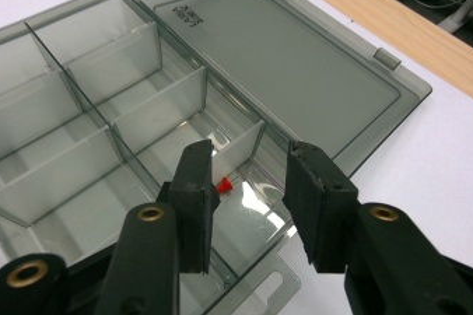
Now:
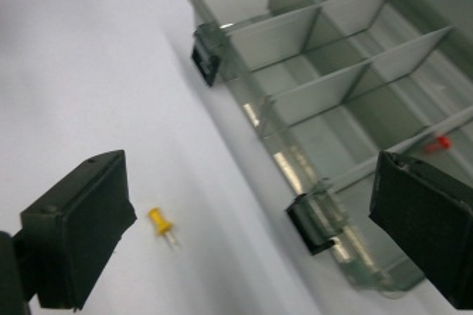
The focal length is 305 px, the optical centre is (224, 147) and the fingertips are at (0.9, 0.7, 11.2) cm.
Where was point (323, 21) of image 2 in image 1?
[78, 82]
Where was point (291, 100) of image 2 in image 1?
[27, 187]
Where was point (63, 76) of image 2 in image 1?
out of view
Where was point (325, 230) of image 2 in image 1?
out of view
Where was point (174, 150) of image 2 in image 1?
out of view
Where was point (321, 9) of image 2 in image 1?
[68, 71]
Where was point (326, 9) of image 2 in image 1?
[76, 69]
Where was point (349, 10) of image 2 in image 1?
[115, 61]
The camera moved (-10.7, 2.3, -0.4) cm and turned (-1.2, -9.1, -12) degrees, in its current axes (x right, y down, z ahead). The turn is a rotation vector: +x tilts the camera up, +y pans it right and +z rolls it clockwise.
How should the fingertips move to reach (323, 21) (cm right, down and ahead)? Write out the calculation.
In image 1: (78, 82)
Lens distortion: small
With the camera's turn undone = (78, 82) rotated by (1.2, 9.1, 12) degrees = (149, 57)
Disparity in x = 149 - 323 = -174 px
Pixels from centre = 149 - 224 = -75 px
Depth = (focal length · move right - pixels from centre · move ahead) / disparity = (305 · (-10.7) - (-75) · (-0.4)) / (-174) = (-3263.5 - 30) / (-174) = -3293.5 / (-174) = 18.9 cm
Right of the camera = (x - centre x) · depth / focal length = (323 - 224) · 18.9 / 305 = 6.1 cm
Down from the camera = (y - centre y) · depth / focal length = (21 - 147) · 18.9 / 305 = -7.8 cm
Offset = (right, down, depth) - fingertips = (6.1, -7.8, 18.9) - (0.9, 0.7, 11.2) = (5.2, -8.5, 7.7) cm
Is that point where the fingertips would close? no
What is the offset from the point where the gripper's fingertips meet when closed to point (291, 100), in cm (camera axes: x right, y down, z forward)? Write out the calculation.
In image 1: (27, 187)
Lens distortion: small
With the camera's turn undone = (27, 187) rotated by (1.2, 9.1, 12) degrees = (87, 144)
Disparity in x = 87 - 291 = -204 px
Pixels from centre = 87 - 224 = -137 px
Depth = (focal length · move right - pixels from centre · move ahead) / disparity = (305 · (-10.7) - (-137) · (-0.4)) / (-204) = (-3263.5 - 54.8) / (-204) = -3318.3 / (-204) = 16.3 cm
Right of the camera = (x - centre x) · depth / focal length = (291 - 224) · 16.3 / 305 = 3.6 cm
Down from the camera = (y - centre y) · depth / focal length = (100 - 147) · 16.3 / 305 = -2.5 cm
Offset = (right, down, depth) - fingertips = (3.6, -2.5, 16.3) - (0.9, 0.7, 11.2) = (2.7, -3.2, 5.1) cm
Is that point where the fingertips would close? no
